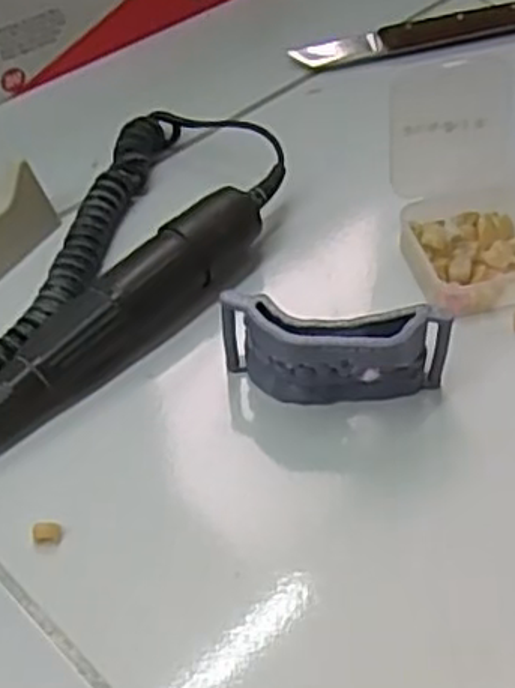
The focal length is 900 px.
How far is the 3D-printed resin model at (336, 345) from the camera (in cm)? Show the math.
Edges: (223, 344), (445, 360)
True size ≈ 8.0 cm
Apparent size = √((445 − 223)² + (360 − 344)²) = 223 px
Depth = focal length × true size ÷ apparent size = 900 × 8.0 ÷ 223 = 32.3 cm
